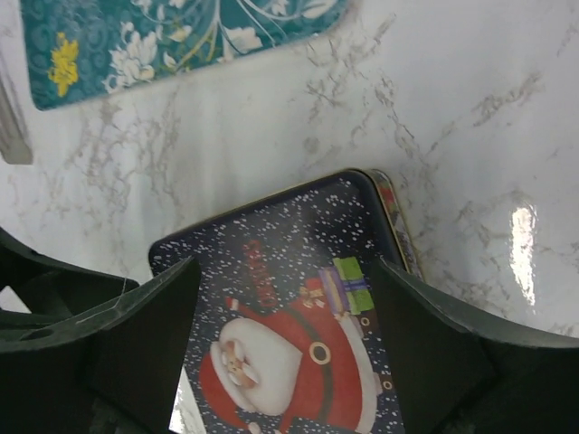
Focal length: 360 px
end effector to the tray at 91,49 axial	28.4 cm
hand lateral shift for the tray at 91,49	Left 19.7 cm
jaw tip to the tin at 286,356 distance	8.7 cm
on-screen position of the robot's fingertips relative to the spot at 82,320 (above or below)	Above
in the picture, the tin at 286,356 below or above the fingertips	Below
